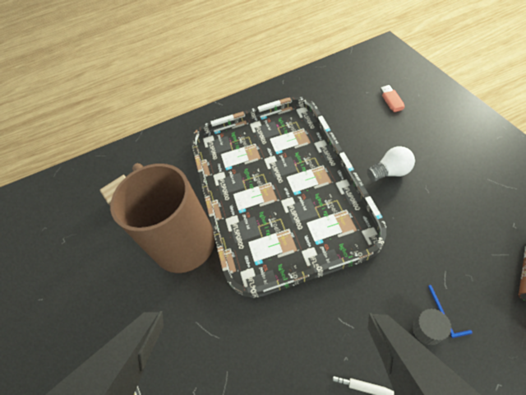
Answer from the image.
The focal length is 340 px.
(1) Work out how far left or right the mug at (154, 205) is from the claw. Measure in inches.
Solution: left 4.7 inches
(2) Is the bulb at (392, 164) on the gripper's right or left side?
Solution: right
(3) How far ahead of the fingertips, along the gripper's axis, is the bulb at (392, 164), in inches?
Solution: roughly 9.9 inches
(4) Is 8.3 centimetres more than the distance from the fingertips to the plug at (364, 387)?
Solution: no
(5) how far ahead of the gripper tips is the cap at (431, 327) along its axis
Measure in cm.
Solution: roughly 12.6 centimetres
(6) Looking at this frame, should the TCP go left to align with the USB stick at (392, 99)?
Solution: no
